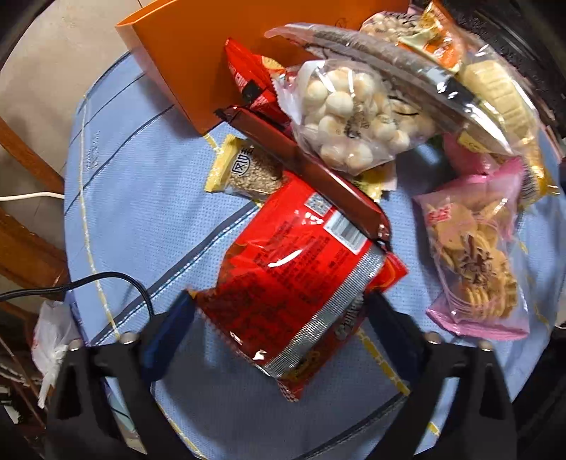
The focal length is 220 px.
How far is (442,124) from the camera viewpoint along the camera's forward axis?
71 millimetres

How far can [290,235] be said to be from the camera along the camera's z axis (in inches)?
3.78

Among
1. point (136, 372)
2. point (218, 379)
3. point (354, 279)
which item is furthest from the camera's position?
point (218, 379)

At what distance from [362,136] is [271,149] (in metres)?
0.05

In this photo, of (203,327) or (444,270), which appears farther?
(203,327)

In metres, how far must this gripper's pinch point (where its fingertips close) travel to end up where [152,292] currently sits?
0.09

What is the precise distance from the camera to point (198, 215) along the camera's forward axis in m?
0.14

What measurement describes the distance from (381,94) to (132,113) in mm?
274

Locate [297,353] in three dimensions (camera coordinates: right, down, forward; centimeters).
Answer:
(0.8, 5.4, 8.7)

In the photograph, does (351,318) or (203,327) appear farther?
(203,327)

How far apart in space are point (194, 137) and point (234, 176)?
6.8cm

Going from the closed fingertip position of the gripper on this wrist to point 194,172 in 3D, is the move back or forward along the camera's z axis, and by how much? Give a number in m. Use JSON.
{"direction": "forward", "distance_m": 0.022}

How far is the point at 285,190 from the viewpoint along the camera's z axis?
0.335ft

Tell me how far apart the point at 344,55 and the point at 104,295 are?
0.24 metres

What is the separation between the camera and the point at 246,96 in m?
0.11

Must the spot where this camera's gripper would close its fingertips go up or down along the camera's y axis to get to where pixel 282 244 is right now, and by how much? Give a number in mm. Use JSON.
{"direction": "up", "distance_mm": 30}

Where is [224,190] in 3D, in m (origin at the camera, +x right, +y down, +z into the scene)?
(-0.038, -0.029, 0.144)

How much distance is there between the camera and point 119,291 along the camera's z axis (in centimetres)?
13.5

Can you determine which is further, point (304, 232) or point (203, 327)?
point (203, 327)

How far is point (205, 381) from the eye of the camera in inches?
4.40

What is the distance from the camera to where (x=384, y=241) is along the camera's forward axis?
92 millimetres

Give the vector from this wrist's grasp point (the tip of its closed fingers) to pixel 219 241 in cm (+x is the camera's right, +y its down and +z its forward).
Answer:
(-3.8, -2.9, 0.5)

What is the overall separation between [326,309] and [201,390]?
0.10 metres

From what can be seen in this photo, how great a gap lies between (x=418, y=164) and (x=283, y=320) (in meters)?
0.14

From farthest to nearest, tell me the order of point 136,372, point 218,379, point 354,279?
point 218,379 → point 354,279 → point 136,372

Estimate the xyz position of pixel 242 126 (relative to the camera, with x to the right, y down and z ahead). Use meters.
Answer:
(-0.021, -0.060, 0.111)

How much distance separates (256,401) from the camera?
105mm
